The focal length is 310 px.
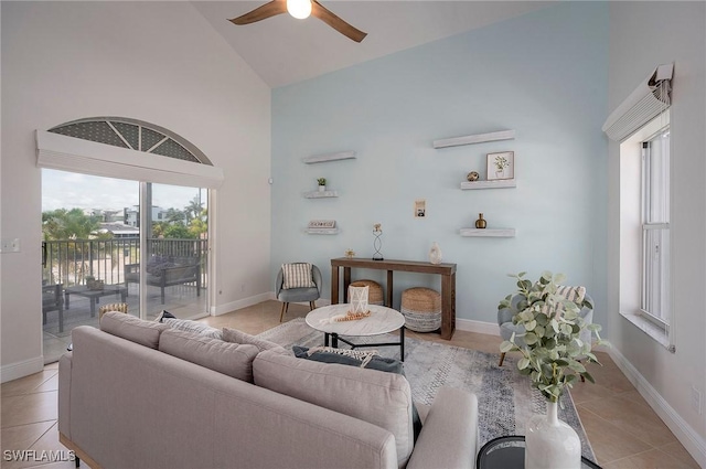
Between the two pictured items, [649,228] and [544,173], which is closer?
[649,228]

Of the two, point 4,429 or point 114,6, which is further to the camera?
point 114,6

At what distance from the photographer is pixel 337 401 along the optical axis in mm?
1006

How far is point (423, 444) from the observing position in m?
1.02

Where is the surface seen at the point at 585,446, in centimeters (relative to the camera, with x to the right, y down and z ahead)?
(138, 126, 186)

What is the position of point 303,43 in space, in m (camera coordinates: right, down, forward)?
(-0.70, -2.72, 4.45)

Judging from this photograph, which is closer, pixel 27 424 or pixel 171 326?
pixel 171 326

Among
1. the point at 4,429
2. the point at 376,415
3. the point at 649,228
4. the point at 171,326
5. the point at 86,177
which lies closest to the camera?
the point at 376,415

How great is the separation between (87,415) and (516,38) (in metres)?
4.99

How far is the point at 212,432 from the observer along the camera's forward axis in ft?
3.66

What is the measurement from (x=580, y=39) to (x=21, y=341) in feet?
20.2

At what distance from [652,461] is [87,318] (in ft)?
16.0

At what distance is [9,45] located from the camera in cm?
264

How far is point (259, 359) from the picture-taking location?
1.20m

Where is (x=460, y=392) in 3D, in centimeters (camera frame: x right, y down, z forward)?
(46, 67, 132)

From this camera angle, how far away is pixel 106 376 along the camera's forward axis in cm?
148

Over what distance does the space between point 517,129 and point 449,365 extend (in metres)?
2.73

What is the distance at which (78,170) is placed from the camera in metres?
3.09

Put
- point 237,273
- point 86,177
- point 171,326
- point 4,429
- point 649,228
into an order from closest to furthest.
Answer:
point 171,326
point 4,429
point 649,228
point 86,177
point 237,273

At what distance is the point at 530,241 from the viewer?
357cm

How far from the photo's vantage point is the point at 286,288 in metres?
4.33

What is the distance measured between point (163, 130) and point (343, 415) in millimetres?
4201

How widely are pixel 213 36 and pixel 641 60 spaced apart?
491 centimetres
